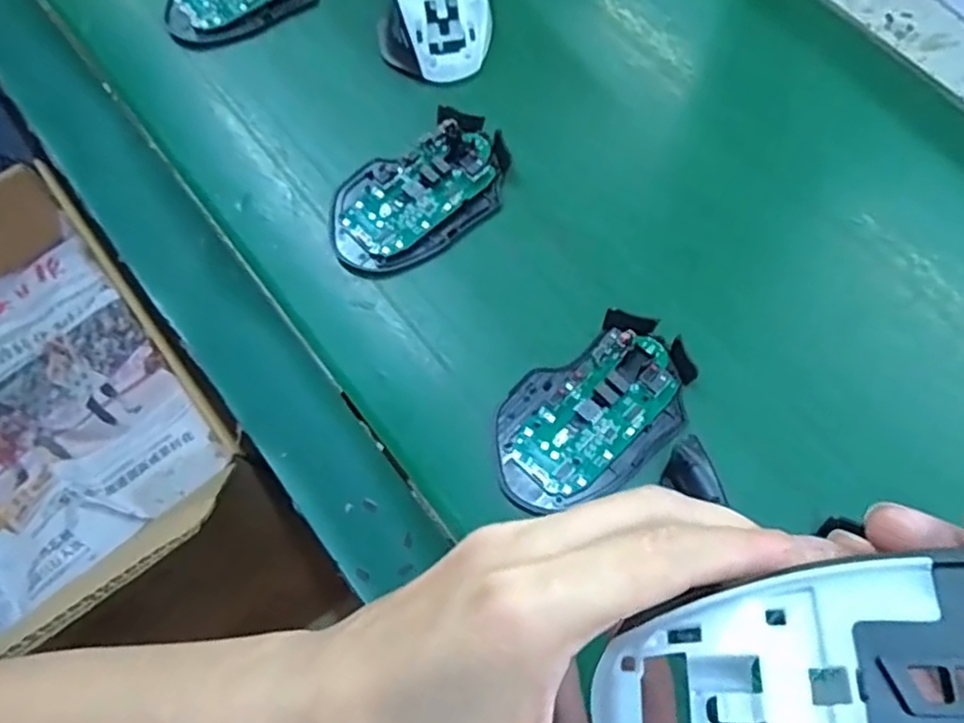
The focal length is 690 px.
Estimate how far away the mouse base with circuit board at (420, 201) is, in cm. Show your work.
Opposite edges: (338, 261), (501, 134)
True span ≈ 12.1 cm
Span in the image = √((501 - 338)² + (261 - 134)²) = 207 px
Depth = focal length · true span / span in the image = 690 · 12.1 / 207 = 40.3 cm
